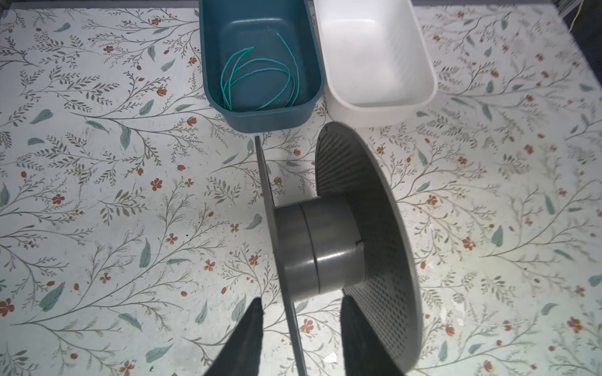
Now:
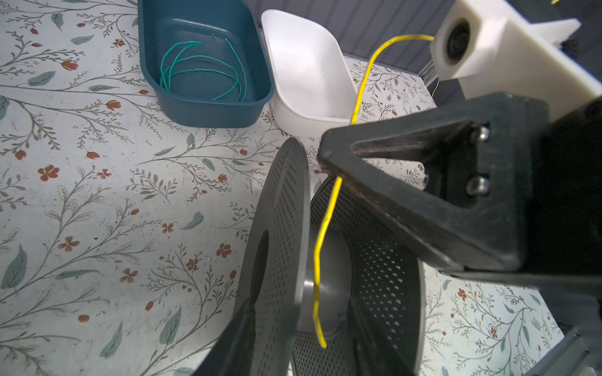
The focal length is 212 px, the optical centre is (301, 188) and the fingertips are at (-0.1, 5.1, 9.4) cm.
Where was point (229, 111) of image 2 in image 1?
[279, 117]
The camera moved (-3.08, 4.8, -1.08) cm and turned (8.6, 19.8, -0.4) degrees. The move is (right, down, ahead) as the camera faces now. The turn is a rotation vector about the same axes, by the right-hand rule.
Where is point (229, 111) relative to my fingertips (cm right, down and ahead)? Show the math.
Same point in image 1: (279, 117)
Lens distortion: small
Without the rotation = (279, 117) rotated by (-8.6, -19.8, 0.4) degrees = (202, 146)
Parallax in y = 146 - 111 = 35 px
Pixels from centre = 146 - 188 = -42 px
Depth = (focal length × move down - pixels from centre × move ahead) / parallax = (212 × 4.8 - (-42) × (-1.08)) / 35 = (1017.6 - 45.36) / 35 = 972.24 / 35 = 27.8 cm
Right of the camera ≈ -9.4 cm
Down from the camera ≈ -9.5 cm
Offset = (right, down, depth) - fingertips = (-9.4, -9.5, 27.8) - (-0.1, 5.1, 9.4) = (-9.3, -14.6, 18.4) cm
Between the fingers? no
